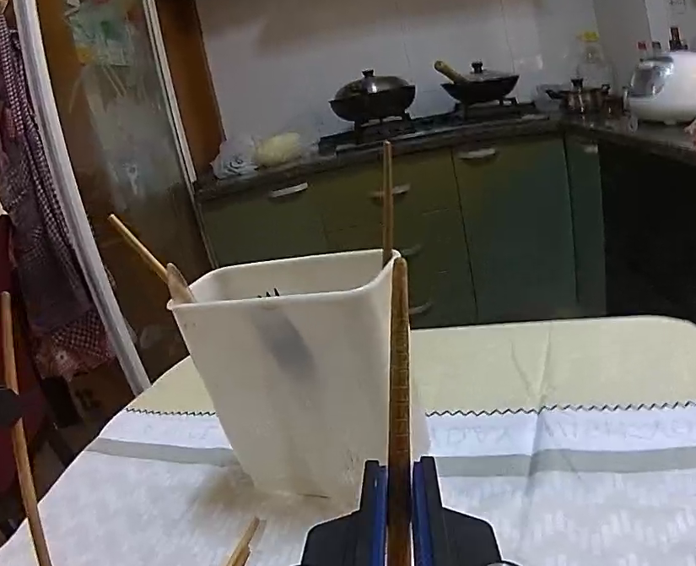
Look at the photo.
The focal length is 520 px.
ok so point column 71, row 305 and point column 542, row 225, which one is further away from the camera in this shot
Answer in a sentence.
Between point column 71, row 305 and point column 542, row 225, the one lying at greater depth is point column 542, row 225.
ok so point column 655, row 405 and point column 272, row 171, which one is further away from the camera in this shot
Answer in a sentence.
Between point column 655, row 405 and point column 272, row 171, the one lying at greater depth is point column 272, row 171.
ok so point column 672, row 43 and point column 74, row 108, which one is further away from the camera in this shot
Answer in a sentence.
Between point column 672, row 43 and point column 74, row 108, the one lying at greater depth is point column 672, row 43.
Less than 0.4 m from the camera: is that where point column 641, row 503 is?
yes
